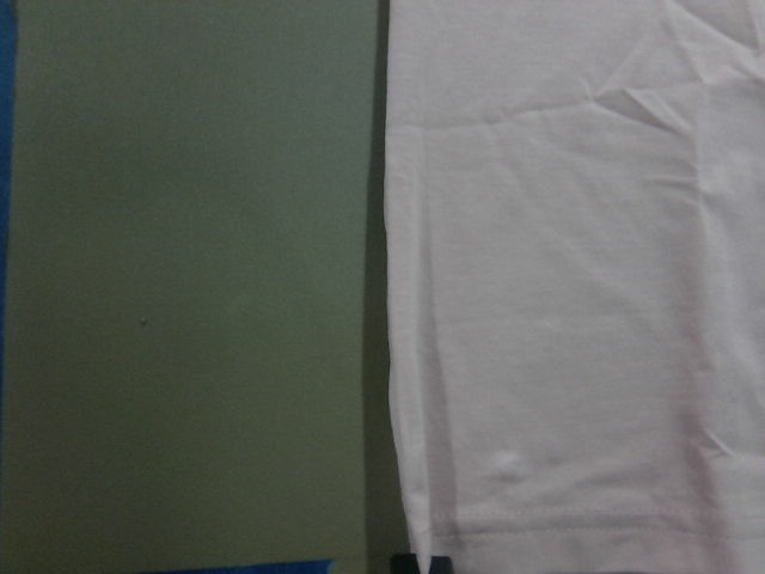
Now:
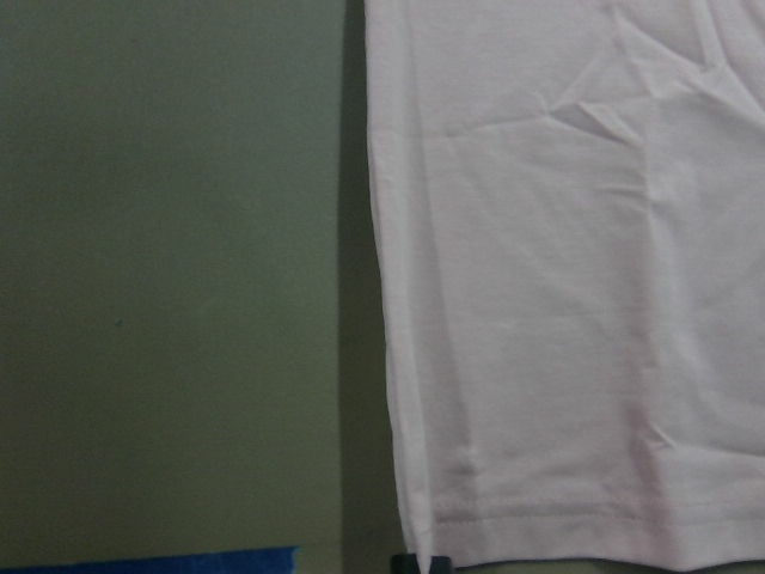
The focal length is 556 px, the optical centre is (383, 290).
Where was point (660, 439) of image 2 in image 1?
[716, 447]
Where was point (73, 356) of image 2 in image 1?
[96, 355]
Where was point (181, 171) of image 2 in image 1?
[207, 162]
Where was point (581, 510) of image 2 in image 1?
[630, 521]
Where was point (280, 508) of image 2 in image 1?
[310, 517]
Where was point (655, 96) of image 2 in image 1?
[706, 81]
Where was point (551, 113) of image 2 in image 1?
[596, 99]
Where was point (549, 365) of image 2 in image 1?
[595, 367]
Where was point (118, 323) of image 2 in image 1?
[143, 320]
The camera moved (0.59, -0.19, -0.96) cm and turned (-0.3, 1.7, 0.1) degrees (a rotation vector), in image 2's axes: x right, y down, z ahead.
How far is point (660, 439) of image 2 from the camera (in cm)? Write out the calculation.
Same point in image 1: (716, 447)
Lens distortion: small
With the camera's turn undone = (716, 447) rotated by (0.3, -1.7, -0.1) degrees = (694, 441)
Parallax in x = 694 - 660 = 34 px
Pixels from centre = 694 - 383 = 311 px
Depth = (focal length * move right - pixels from centre * move ahead) / parallax = (556 * 0.59 - 311 * (-0.96)) / 34 = (328.04 - (-298.56)) / 34 = 626.6 / 34 = 18.4 cm
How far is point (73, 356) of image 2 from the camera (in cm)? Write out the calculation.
Same point in image 1: (96, 355)
Lens distortion: small
With the camera's turn undone = (96, 355) rotated by (0.3, -1.7, -0.1) degrees = (75, 354)
Parallax in x = 75 - 73 = 2 px, too small to triangulate
Depth ~ 16.7 cm
